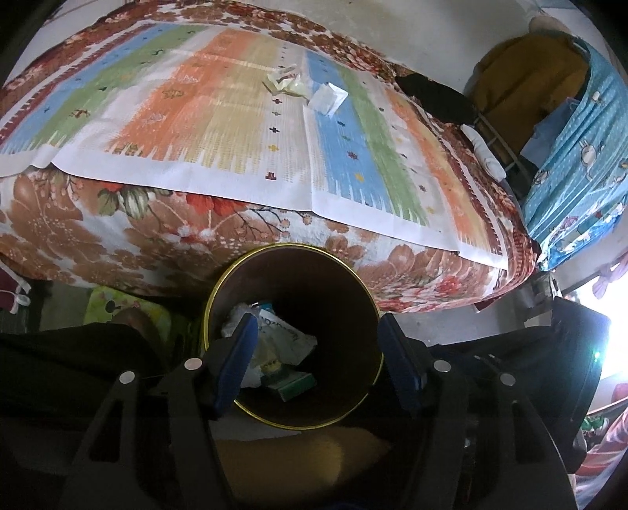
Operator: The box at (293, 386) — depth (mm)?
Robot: Maybe 366 mm.
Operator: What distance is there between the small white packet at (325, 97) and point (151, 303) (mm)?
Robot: Approximately 557 mm.
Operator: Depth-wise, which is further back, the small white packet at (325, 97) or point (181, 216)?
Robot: It's the small white packet at (325, 97).
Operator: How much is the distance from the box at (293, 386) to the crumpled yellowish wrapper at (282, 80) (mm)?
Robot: Roughly 564 mm in a straight line.
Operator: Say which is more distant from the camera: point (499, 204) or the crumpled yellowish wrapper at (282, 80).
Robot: Point (499, 204) is further.
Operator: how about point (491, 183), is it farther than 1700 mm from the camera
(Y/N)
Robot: N
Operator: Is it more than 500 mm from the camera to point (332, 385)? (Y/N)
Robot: N
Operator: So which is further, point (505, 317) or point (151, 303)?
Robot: Point (505, 317) is farther.
